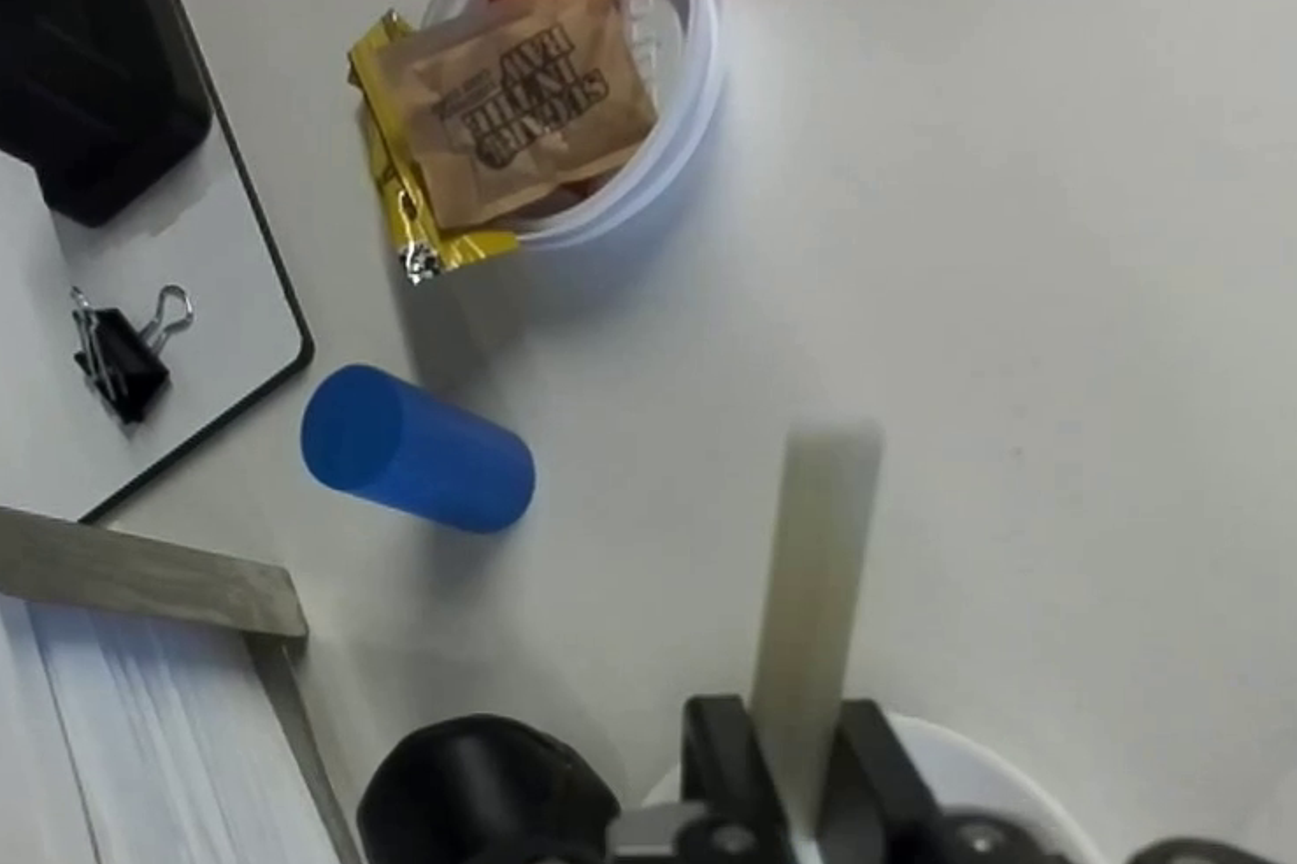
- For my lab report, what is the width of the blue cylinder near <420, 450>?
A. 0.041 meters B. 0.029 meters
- B. 0.029 meters
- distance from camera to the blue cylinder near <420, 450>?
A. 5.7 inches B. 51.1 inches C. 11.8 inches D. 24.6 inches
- C. 11.8 inches
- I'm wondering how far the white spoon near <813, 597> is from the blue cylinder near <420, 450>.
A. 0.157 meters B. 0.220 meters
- A. 0.157 meters
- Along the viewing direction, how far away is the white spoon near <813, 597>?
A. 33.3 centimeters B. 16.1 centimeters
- B. 16.1 centimeters
